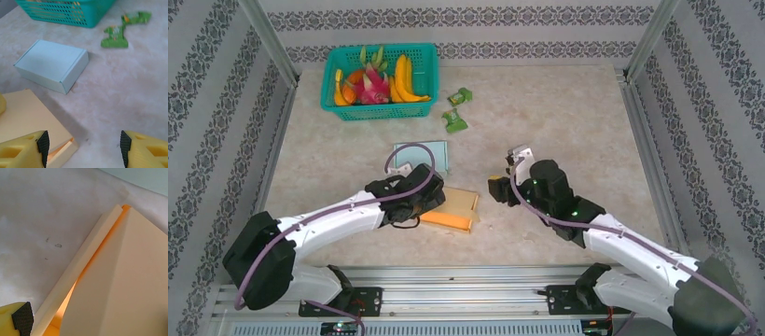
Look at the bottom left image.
The estimated depth of point (139,334) from the camera is 3.3 inches.
The estimated depth of the box near (145,295) from the camera is 3.7 inches.
The estimated depth of point (130,324) from the camera is 3.3 inches.
